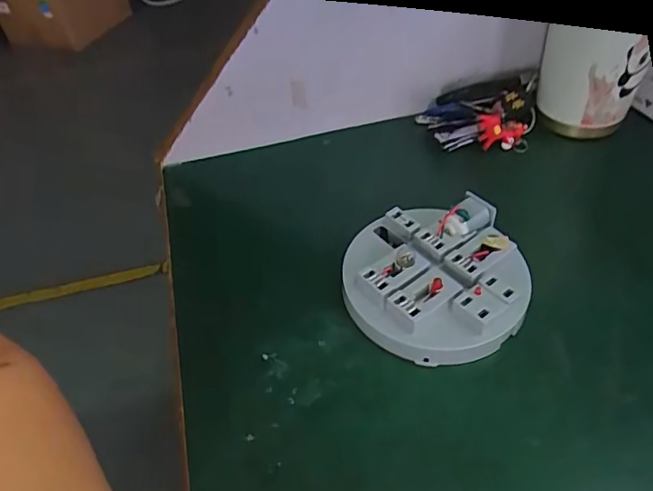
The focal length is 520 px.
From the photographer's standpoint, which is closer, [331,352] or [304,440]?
[304,440]

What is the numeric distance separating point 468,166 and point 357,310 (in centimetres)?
18.0

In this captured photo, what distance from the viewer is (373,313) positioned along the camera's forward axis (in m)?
0.281

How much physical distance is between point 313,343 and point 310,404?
0.114 feet

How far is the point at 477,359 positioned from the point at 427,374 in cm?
2.7

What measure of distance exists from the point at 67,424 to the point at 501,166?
13.68 inches

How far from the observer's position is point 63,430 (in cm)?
26.2

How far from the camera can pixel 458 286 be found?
0.920 feet

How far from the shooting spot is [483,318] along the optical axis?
0.263 m

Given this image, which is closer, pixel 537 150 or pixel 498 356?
pixel 498 356

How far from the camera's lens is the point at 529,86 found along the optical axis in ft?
1.332

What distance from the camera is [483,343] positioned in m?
0.267

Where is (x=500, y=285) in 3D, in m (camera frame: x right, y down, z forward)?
(0.093, 0.022, 0.279)

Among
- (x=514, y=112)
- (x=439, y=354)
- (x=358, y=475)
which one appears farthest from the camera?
(x=514, y=112)

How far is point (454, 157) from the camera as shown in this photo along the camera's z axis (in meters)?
0.400

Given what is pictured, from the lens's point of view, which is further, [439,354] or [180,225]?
[180,225]

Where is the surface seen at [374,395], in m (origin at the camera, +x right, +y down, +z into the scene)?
(0.024, 0.076, 0.262)

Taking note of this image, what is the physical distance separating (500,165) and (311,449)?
0.273 meters

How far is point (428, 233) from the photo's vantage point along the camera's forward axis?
30.8cm

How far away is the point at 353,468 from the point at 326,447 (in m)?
0.016

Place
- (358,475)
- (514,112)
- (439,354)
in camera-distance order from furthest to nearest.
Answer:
(514,112)
(439,354)
(358,475)

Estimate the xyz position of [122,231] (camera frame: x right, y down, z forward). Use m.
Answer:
(-0.152, -0.010, 0.387)

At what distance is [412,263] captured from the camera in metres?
0.292
